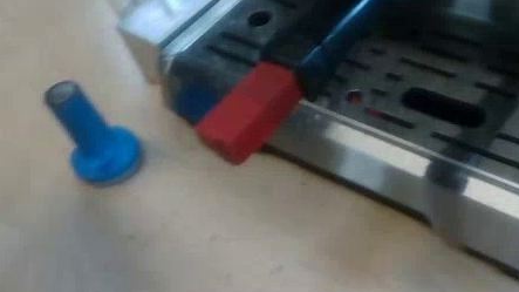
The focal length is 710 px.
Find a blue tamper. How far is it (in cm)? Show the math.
Position in the image: (106, 156)
Edge pixels: (44, 100), (129, 176)
Size in pixels = √((129 - 44)² + (176 - 100)²) = 114 px
Actual size ≈ 7.4 cm
Distance = focal length × actual size / size in pixels = 710 × 7.4 / 114 = 46.1 cm
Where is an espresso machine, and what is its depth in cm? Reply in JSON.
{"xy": [512, 89], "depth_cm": 42.0}
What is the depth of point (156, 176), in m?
0.515
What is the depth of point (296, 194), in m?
0.479
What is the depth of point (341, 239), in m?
0.447
